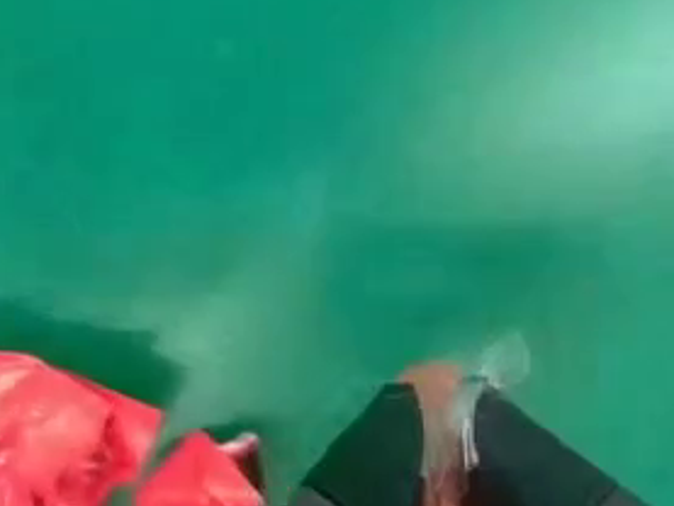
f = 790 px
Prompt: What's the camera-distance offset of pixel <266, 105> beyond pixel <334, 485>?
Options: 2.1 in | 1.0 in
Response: 2.1 in

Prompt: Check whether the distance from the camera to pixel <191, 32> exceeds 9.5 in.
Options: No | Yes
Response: No

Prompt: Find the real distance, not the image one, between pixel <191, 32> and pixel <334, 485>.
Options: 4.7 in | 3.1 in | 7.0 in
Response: 3.1 in

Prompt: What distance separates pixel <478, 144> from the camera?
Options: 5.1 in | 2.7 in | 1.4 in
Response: 5.1 in

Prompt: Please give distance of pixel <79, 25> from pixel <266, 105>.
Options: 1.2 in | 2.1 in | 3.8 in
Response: 1.2 in

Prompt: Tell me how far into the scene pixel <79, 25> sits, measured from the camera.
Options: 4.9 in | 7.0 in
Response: 4.9 in

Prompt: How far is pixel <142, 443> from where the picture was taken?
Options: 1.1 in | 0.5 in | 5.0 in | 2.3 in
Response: 5.0 in

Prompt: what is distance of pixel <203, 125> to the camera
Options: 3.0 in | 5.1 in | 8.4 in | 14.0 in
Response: 5.1 in

